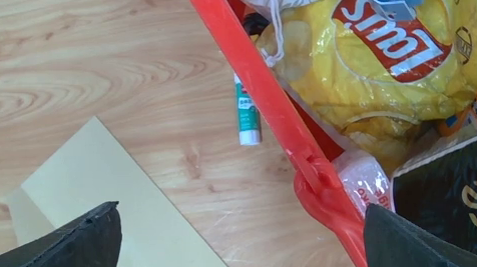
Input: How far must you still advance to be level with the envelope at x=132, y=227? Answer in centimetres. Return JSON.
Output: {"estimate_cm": 14.5}
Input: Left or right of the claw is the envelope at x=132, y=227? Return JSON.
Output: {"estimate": "left"}
